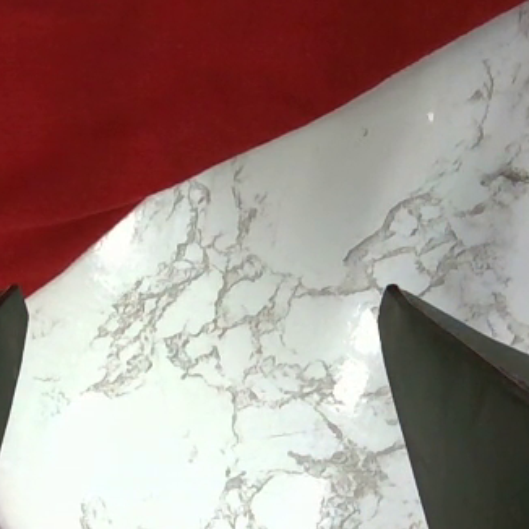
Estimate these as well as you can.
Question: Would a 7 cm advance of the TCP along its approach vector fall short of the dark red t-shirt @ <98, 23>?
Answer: yes

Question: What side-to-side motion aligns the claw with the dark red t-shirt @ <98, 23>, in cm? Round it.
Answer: left: 3 cm

